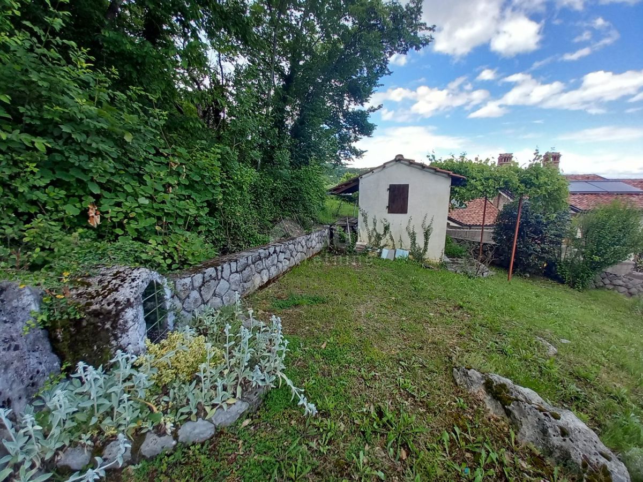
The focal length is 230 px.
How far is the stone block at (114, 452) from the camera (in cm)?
151.5
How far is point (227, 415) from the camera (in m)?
1.938
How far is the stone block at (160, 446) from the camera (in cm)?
164.6
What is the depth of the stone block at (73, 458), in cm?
144.5
